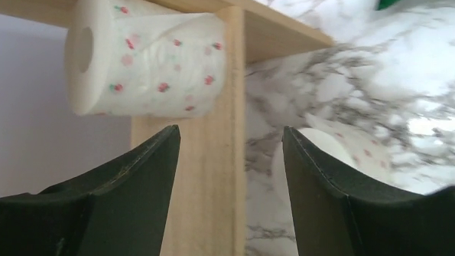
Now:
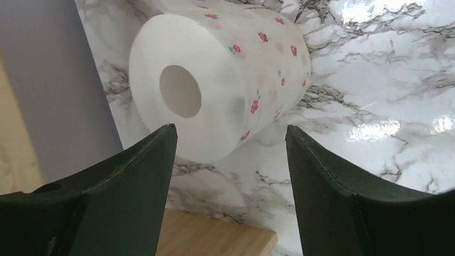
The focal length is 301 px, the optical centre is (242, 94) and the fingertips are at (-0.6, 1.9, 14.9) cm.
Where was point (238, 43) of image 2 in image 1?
[356, 155]
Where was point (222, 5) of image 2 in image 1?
[339, 126]
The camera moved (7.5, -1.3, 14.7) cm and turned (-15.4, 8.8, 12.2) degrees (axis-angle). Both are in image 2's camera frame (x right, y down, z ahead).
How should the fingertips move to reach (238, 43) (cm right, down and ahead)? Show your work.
Match in image 1: (356, 155)
Lens distortion: small
Corrected for the turn = (356, 155) rotated by (15.4, -8.8, -12.2) degrees = (306, 54)
Shift in x = 306 - 238 = 68 px
Pixels from centre = 306 - 242 = 64 px
Depth = (focal length * move right - pixels from centre * move ahead) / shift = (301 * 7.5 - 64 * 14.7) / 68 = (2257.5 - 940.8) / 68 = 1316.7 / 68 = 19.4 cm
Right of the camera = (x - centre x) * depth / focal length = (238 - 242) * 19.4 / 301 = -0.3 cm
Down from the camera = (y - centre y) * depth / focal length = (43 - 94) * 19.4 / 301 = -3.3 cm
From the fingertips = (right, down, depth) - fingertips = (-0.3, -3.3, 19.4) - (-0.6, 1.9, 14.9) = (0.3, -5.2, 4.5) cm
If I closed now, would that point be between the fingertips? no
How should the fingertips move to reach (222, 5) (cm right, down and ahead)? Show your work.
Match in image 1: (339, 126)
Lens distortion: small
Corrected for the turn = (339, 126) rotated by (15.4, -8.8, -12.2) degrees = (287, 29)
Shift in x = 287 - 222 = 65 px
Pixels from centre = 287 - 242 = 45 px
Depth = (focal length * move right - pixels from centre * move ahead) / shift = (301 * 7.5 - 45 * 14.7) / 65 = (2257.5 - 661.5) / 65 = 1596 / 65 = 24.6 cm
Right of the camera = (x - centre x) * depth / focal length = (222 - 242) * 24.6 / 301 = -1.6 cm
Down from the camera = (y - centre y) * depth / focal length = (5 - 94) * 24.6 / 301 = -7.3 cm
From the fingertips = (right, down, depth) - fingertips = (-1.6, -7.3, 24.6) - (-0.6, 1.9, 14.9) = (-1.0, -9.2, 9.7) cm
If I closed now, would that point be between the fingertips? no
